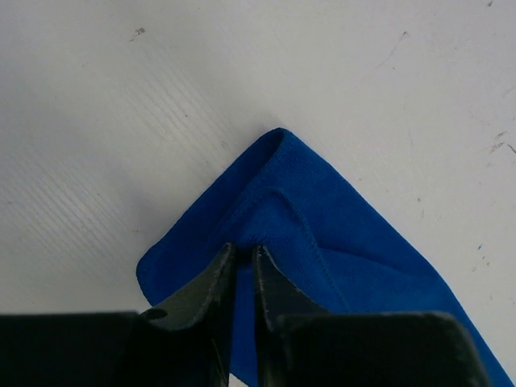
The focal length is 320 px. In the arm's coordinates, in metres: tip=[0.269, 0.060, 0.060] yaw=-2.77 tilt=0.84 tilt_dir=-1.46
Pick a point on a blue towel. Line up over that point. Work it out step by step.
Blue towel: at (280, 197)
Going straight down, the gripper lands at: (232, 237)
Error right in the image ≈ 0.029 m
Error up in the image ≈ 0.021 m
Image right, in the arm's axes = (cos(yaw), sin(yaw)) = (cos(-2.77), sin(-2.77)) = (-0.932, -0.363)
Image up, in the arm's axes = (-sin(yaw), cos(yaw)) = (0.363, -0.932)
Move = error right * image right + error up * image up = 0.029 * (-0.932, -0.363) + 0.021 * (0.363, -0.932) = (-0.019, -0.030) m
Goal = tip + move = (0.269, 0.060) + (-0.019, -0.030) = (0.250, 0.030) m
Distance to move = sqrt((-0.019)^2 + (-0.030)^2) = 0.036 m
Lined up before the move (within 0.02 m)? 0.036 >= 0.02, so no
